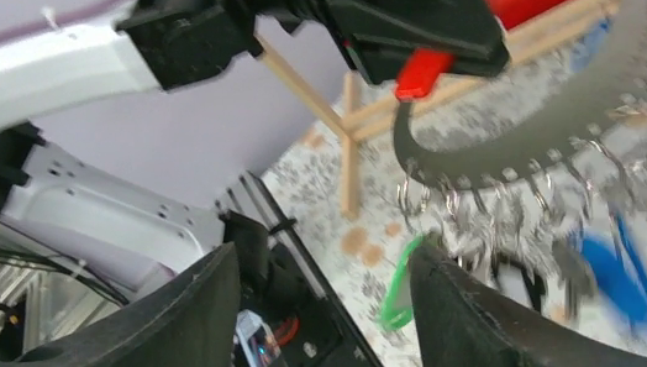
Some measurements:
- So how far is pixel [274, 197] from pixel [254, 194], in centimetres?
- ~4.8 centimetres.
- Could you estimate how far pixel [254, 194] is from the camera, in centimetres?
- ~85.0 centimetres.
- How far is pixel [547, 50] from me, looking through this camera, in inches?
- ~24.7 inches.
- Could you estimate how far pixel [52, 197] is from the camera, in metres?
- ~0.475 metres.
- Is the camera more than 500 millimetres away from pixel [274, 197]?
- Yes.
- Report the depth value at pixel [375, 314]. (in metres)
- ~0.574 metres.
